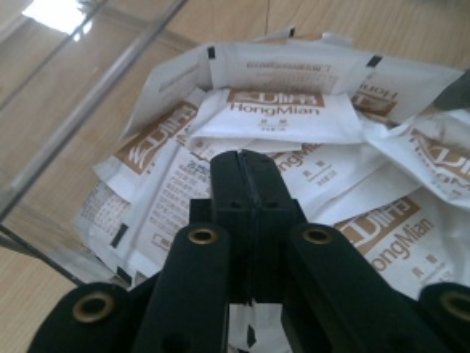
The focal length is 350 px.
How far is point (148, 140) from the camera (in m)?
0.15
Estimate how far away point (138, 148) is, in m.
0.15
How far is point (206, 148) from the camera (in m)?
0.14
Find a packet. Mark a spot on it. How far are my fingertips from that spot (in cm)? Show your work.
Where the fingertips would meet: pixel (233, 183), depth ≈ 11.4 cm
Packet: pixel (299, 117), depth ≈ 14.4 cm
Forward = object depth - fingertip depth = 14.4 - 11.4 = 3.0 cm
Right of the fingertips ≈ 3.0 cm
Down from the fingertips ≈ -2.5 cm
Straight-line distance = sqrt(forward^2 + right^2 + down^2) = sqrt(3.0^2 + 3.0^2 + (-2.5)^2) = 4.9 cm
